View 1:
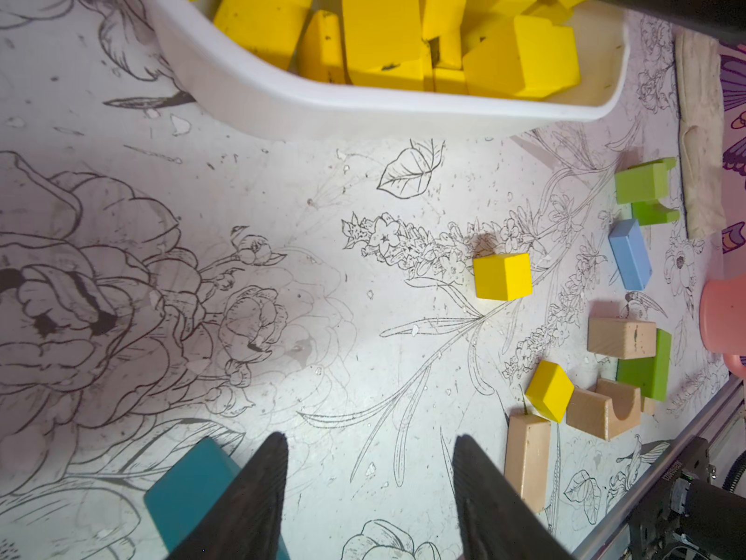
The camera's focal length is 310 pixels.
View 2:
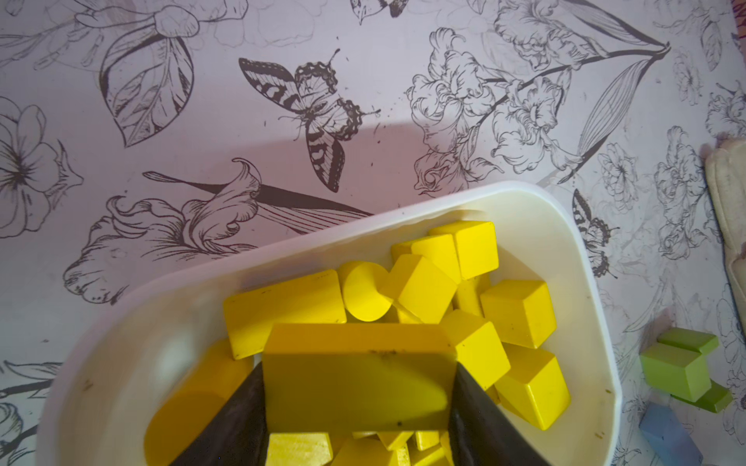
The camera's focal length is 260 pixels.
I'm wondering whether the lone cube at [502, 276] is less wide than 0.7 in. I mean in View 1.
Nope.
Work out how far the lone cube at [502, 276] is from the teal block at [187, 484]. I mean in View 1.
7.2 in.
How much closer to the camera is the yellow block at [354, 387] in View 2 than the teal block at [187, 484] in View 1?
1.7 in.
